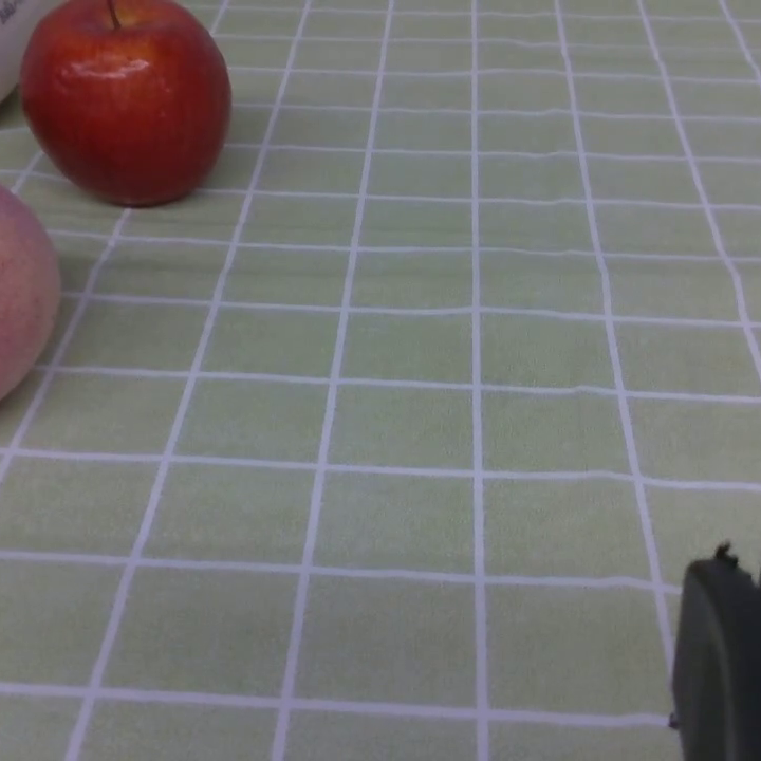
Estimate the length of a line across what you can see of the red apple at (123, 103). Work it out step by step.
True span ≈ 7.9 cm
Edges: (22, 103), (230, 103)
Apparent span = 230 − 22 = 208 px
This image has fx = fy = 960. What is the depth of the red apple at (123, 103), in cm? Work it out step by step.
Distance = focal length × true span ÷ apparent span = 960 × 7.9 ÷ 208 = 36.5 cm
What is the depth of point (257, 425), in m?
0.306
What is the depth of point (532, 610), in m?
0.254
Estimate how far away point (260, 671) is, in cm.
24.1
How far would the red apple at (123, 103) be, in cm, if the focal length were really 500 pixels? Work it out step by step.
Distance = focal length × true span ÷ apparent span = 500 × 7.9 ÷ 208 = 19.0 cm
